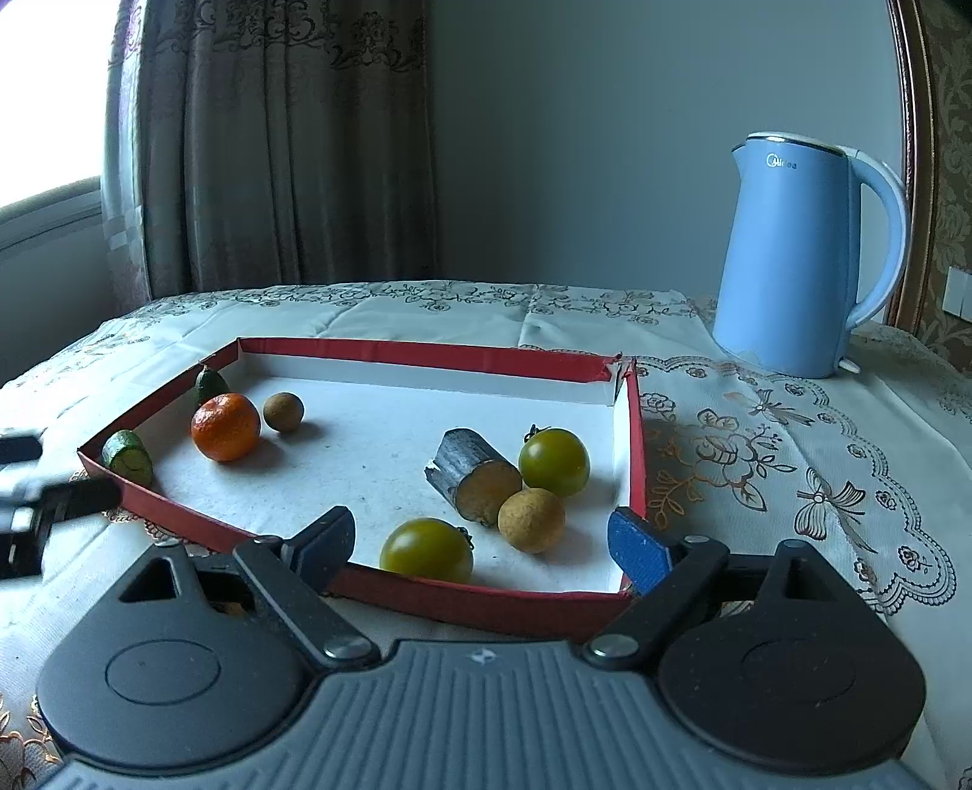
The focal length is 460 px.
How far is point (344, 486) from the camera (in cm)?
23.8
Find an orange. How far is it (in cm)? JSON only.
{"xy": [228, 420], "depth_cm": 24.2}
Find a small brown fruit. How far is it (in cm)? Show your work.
Pixel: (531, 516)
Edges: (498, 521), (565, 521)
Span in pixels = 565 - 498 = 67 px
Real span ≈ 2.8 cm
Distance = focal length × real span / span in pixels = 460 × 2.8 / 67 = 19.2 cm
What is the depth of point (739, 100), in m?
0.778
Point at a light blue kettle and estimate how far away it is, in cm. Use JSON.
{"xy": [788, 311], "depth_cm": 35.0}
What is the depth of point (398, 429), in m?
0.287
